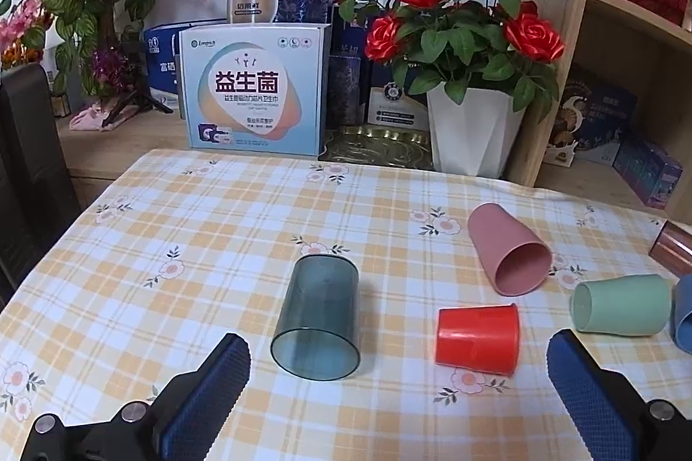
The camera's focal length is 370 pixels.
nearer to lens (the red cup at pixel x=477, y=339 / the box at pixel x=253, y=83) = red cup
the red cup at pixel x=477, y=339 aperture needed (m) = 0.066
width of the rose pot at pixel x=474, y=136 in scene (m) = 0.136
the rose pot at pixel x=474, y=136 → the box at pixel x=253, y=83 length (m) = 0.380
